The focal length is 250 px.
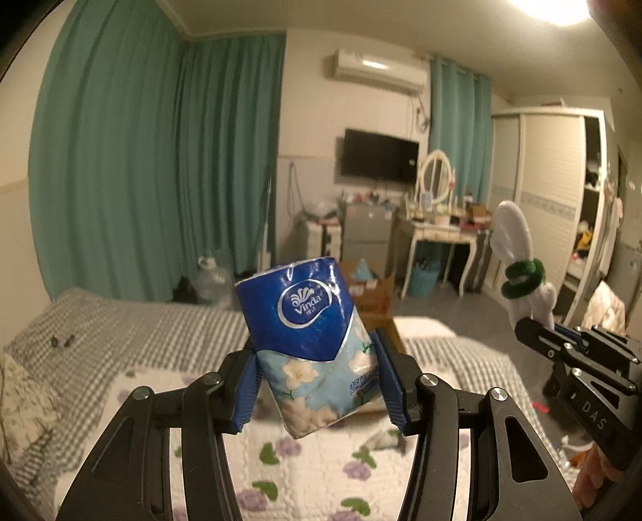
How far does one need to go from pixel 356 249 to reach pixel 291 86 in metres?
1.518

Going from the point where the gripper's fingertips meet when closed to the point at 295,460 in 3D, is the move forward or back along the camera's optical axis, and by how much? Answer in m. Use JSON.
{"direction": "forward", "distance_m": 0.164}

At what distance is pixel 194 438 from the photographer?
0.155 ft

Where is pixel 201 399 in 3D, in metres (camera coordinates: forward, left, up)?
(0.062, 0.036, -0.040)

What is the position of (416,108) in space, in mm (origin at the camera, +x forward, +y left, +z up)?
(1858, -930, 1545)

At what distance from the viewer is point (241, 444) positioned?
12.43 inches

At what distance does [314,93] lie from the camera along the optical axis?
1730mm

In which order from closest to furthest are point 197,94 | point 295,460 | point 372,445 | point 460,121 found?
point 295,460 < point 372,445 < point 197,94 < point 460,121

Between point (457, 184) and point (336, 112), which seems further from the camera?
point (457, 184)

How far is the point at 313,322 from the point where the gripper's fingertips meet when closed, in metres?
0.048

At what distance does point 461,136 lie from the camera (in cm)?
193.6

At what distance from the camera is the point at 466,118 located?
1845 mm

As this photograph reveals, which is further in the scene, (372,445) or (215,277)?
(215,277)

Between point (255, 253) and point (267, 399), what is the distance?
75.61 inches

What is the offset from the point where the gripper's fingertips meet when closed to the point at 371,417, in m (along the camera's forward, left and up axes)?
(0.278, -0.101, -0.249)

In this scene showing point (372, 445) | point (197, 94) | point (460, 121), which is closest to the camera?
point (372, 445)

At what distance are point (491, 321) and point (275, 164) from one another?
233.6 centimetres

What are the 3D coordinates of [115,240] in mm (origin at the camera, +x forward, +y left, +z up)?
(1003, 1106, 159)

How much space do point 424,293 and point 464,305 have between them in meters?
0.427

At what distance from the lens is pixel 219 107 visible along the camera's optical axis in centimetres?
166.7

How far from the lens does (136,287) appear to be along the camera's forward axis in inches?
48.32

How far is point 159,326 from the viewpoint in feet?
1.746

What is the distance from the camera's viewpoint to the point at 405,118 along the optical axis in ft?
6.192

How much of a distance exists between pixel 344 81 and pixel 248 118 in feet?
2.961

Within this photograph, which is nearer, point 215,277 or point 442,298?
point 215,277

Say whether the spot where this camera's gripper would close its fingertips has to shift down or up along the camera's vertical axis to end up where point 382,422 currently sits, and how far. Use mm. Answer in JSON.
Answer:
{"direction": "down", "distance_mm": 258}

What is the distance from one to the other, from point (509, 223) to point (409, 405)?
0.429ft
